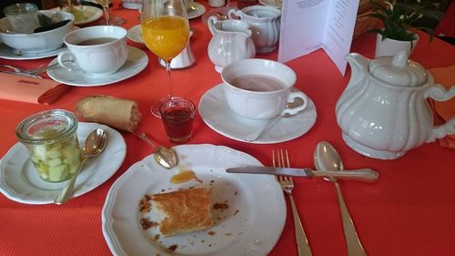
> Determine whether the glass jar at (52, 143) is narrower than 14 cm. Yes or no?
Yes
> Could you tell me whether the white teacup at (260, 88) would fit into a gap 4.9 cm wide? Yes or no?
No
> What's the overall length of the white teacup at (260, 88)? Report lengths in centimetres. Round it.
13 cm
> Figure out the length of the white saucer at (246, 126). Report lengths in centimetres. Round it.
15 cm
